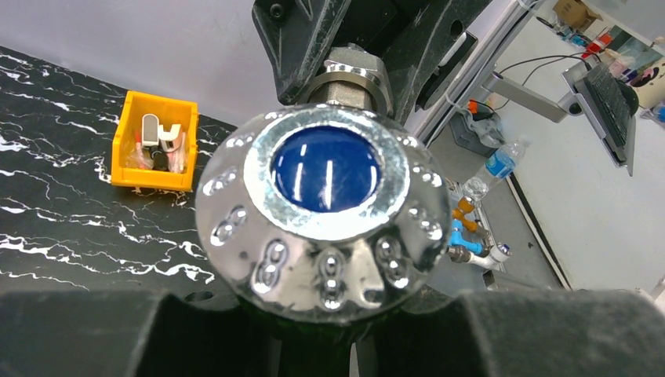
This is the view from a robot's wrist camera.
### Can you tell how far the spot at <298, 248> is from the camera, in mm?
About 60 millimetres.

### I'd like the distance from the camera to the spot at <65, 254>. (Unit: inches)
About 18.1 inches.

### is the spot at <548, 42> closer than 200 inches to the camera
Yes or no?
Yes.

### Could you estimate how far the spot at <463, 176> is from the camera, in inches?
About 100.5 inches.

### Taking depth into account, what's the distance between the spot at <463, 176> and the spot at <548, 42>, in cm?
About 136.9 centimetres.

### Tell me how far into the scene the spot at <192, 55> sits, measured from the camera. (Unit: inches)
About 27.3 inches.

